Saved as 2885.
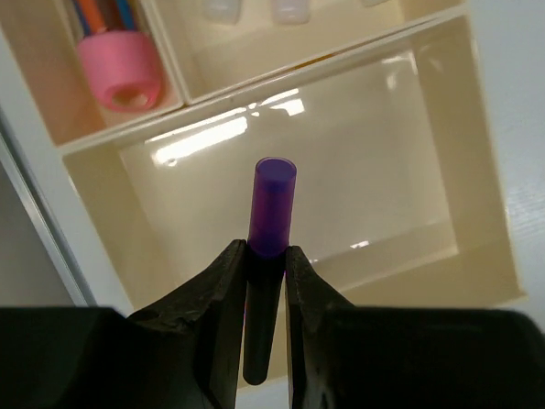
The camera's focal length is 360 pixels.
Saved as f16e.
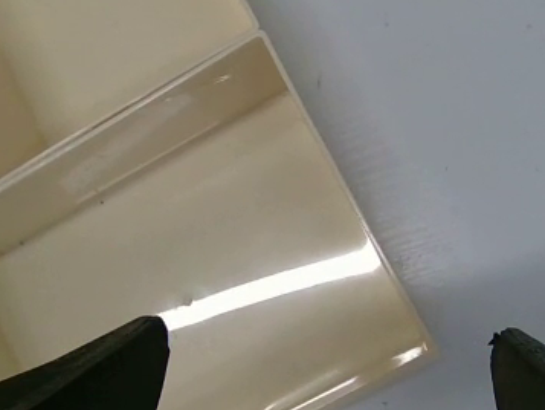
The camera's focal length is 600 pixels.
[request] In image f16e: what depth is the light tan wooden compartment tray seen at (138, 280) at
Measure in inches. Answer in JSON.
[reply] {"answer_in": 13.9}
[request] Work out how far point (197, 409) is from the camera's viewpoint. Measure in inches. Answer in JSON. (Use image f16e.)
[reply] {"answer_in": 13.2}
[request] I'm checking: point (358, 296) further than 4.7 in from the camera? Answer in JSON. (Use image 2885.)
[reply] {"answer": true}
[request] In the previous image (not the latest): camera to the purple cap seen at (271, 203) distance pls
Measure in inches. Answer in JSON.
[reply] {"answer_in": 5.2}
